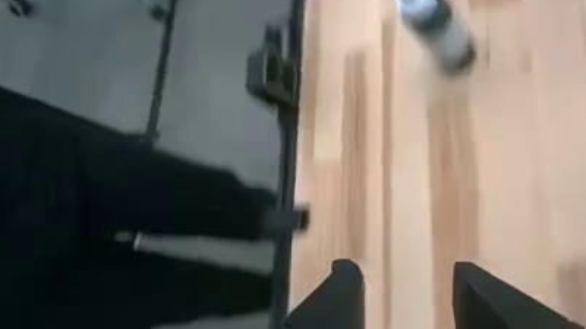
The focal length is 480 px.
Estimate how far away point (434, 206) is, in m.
0.388
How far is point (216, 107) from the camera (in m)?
1.919
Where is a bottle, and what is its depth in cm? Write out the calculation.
Pixel: (428, 16)
Edge pixels: (411, 29), (449, 2)
Span in pixels = √((449 - 411)² + (29 - 2)²) = 47 px
True span ≈ 3.3 cm
Depth = focal length × true span / span in pixels = 480 × 3.3 / 47 = 33.7 cm
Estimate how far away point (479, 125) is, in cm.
38.8
